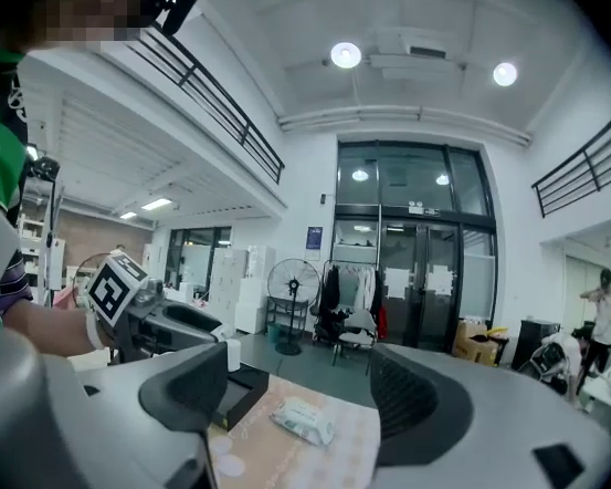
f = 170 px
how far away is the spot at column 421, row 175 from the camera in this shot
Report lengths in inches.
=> Close to 129.8 inches.
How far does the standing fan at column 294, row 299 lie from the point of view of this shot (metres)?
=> It's 2.512 metres away.
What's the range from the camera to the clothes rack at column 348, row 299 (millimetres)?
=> The camera is 3134 millimetres from the clothes rack at column 348, row 299.
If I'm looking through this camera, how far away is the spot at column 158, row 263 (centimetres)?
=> I'd say 505.9 centimetres.
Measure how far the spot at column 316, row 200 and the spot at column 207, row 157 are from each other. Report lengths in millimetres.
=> Just about 2242 millimetres.
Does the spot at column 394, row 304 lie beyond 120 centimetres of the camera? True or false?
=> True.
